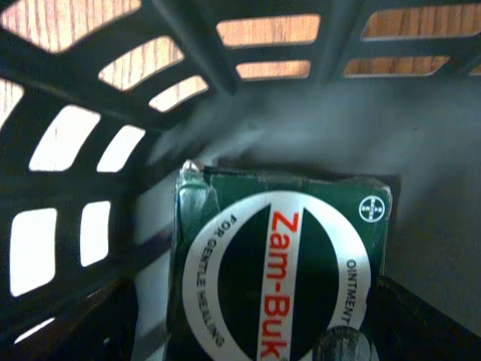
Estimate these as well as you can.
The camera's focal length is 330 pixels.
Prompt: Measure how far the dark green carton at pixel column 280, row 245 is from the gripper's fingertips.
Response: 18 mm

